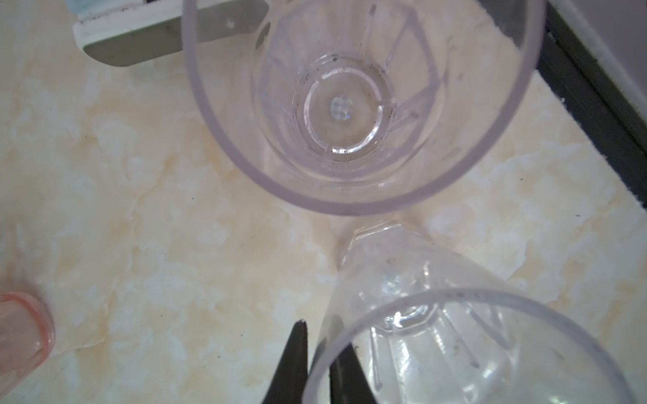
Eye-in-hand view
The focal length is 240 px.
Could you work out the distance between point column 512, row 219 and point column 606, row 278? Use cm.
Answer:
It's about 6.2 cm.
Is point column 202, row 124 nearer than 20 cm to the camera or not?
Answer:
Yes.
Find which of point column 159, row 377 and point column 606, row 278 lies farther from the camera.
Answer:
point column 159, row 377
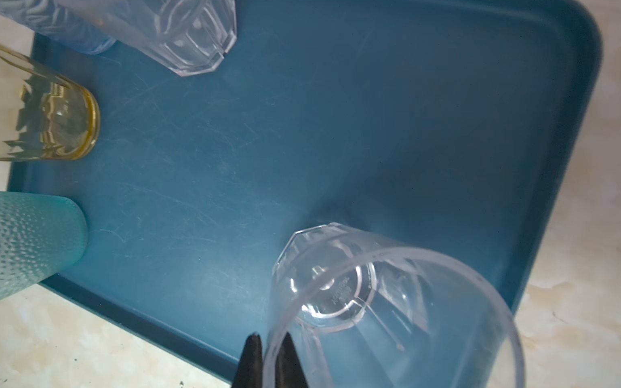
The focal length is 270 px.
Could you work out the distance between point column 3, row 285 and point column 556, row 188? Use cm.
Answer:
It's about 33.0 cm.
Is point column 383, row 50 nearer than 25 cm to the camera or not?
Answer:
Yes.
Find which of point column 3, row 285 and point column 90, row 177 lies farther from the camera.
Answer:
point column 90, row 177
